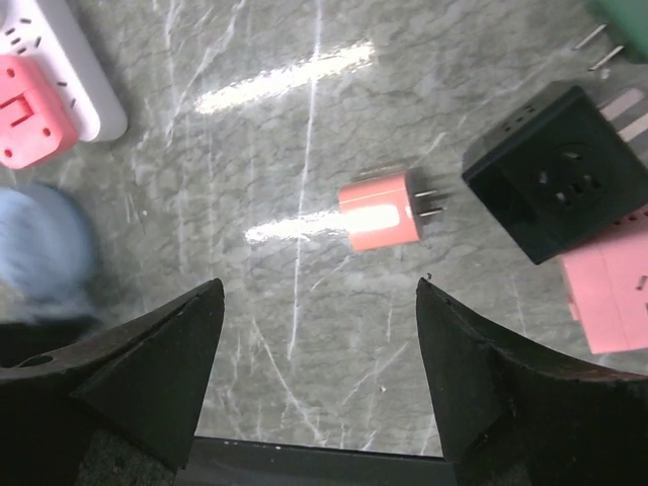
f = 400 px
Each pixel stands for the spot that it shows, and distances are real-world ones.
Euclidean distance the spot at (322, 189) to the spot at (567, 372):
0.220 m
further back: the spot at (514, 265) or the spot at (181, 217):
the spot at (181, 217)
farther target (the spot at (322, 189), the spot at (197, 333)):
the spot at (322, 189)
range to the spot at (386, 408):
0.333 m
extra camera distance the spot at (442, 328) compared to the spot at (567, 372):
0.046 m
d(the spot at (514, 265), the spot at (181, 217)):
0.250 m
